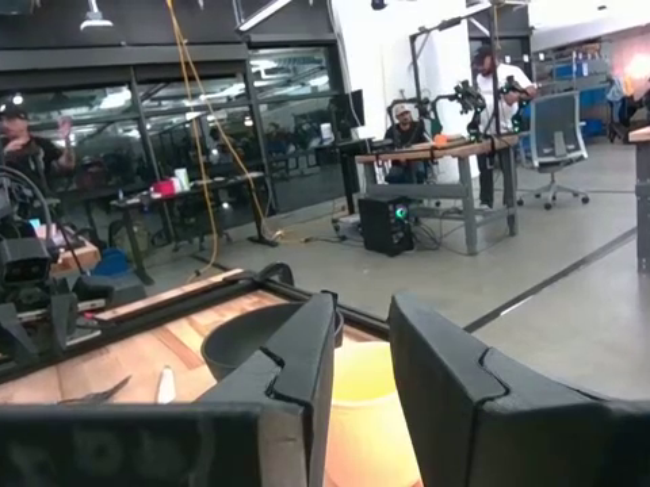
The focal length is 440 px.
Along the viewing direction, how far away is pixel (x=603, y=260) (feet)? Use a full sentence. Pixel (x=603, y=260) lies at roughly 9.8ft from the camera.
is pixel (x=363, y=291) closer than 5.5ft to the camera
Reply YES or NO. NO.
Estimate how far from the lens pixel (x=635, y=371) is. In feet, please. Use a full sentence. Pixel (x=635, y=371) sits 5.9ft from the camera.
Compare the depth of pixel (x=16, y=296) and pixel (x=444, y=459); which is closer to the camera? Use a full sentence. Comparing pixel (x=16, y=296) with pixel (x=444, y=459), the nearer to the camera is pixel (x=444, y=459).
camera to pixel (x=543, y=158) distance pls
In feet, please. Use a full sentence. Pixel (x=543, y=158) has a depth from the camera of 15.4ft.
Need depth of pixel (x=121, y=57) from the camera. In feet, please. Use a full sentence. As far as I can tell, pixel (x=121, y=57) is 15.0ft from the camera.
